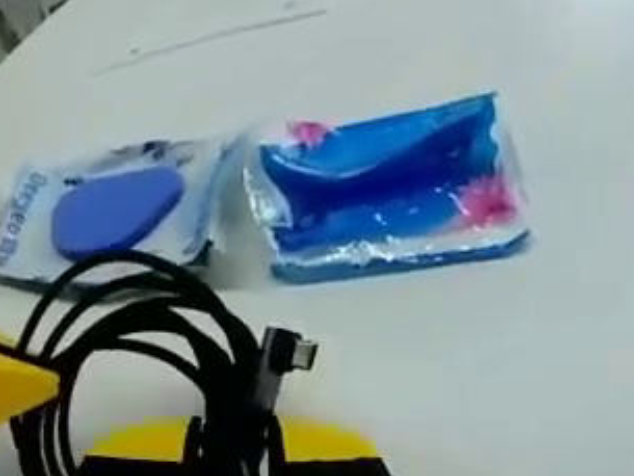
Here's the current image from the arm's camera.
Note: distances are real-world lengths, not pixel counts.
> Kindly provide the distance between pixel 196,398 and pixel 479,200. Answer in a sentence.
Going straight from pixel 196,398 to pixel 479,200 covers 165 millimetres.
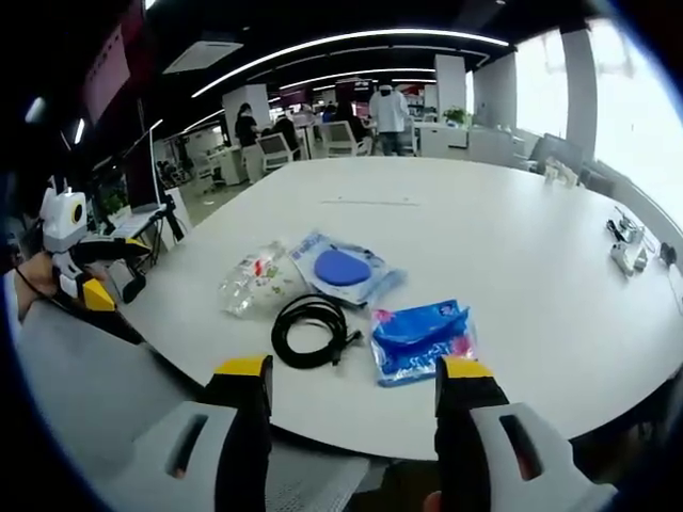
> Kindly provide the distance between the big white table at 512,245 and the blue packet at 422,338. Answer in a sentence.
Going straight from the big white table at 512,245 to the blue packet at 422,338 covers 334 millimetres.
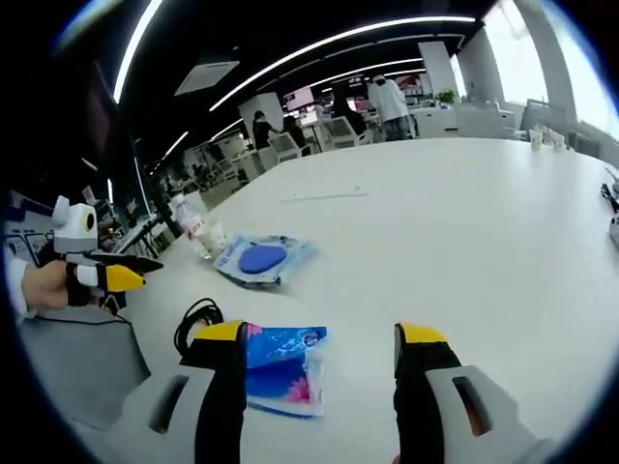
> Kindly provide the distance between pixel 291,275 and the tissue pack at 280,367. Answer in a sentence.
Going straight from pixel 291,275 to the tissue pack at 280,367 covers 166 millimetres.
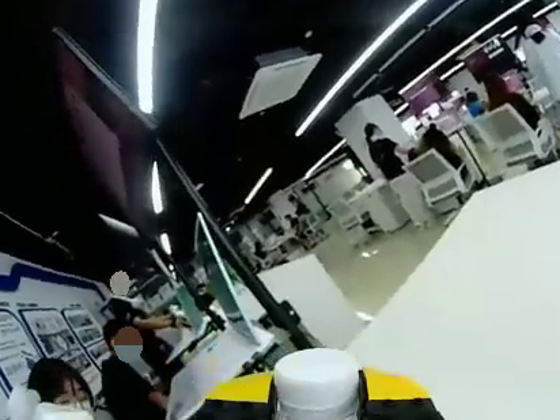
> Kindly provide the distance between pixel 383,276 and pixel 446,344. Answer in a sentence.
Going straight from pixel 383,276 to pixel 446,344 covers 2668 millimetres.
